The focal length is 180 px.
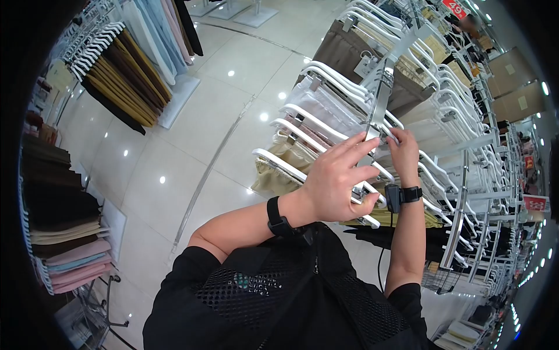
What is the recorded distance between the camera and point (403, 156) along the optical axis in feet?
1.233

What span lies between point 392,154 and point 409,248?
0.788ft

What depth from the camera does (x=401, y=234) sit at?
1.196ft

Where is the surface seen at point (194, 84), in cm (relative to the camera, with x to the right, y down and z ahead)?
(-97.8, -95.3, 142.3)

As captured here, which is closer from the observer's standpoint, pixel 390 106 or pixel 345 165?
pixel 345 165

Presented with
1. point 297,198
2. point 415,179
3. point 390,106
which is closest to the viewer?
point 297,198

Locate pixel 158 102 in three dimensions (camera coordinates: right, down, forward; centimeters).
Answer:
(-108.4, -62.4, 106.3)

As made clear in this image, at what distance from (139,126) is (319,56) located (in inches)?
56.22

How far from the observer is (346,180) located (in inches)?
9.55

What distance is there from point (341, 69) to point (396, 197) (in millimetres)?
449

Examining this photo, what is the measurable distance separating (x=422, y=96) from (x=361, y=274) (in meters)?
1.787

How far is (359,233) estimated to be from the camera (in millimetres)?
1306

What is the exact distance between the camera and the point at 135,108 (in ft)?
2.812

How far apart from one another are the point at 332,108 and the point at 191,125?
4.680 ft

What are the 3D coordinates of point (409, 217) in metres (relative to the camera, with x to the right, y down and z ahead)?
(0.283, 0.090, 0.354)

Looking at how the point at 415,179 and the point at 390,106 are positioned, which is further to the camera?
the point at 390,106

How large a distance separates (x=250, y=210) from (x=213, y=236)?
0.094m

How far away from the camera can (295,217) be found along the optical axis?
0.288 metres

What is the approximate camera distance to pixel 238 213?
32.3 cm

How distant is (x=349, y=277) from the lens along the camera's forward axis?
273mm

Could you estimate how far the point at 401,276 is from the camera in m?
0.321

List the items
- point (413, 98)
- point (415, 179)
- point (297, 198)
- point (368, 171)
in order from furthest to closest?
point (413, 98)
point (415, 179)
point (297, 198)
point (368, 171)

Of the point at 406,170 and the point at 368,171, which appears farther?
the point at 406,170
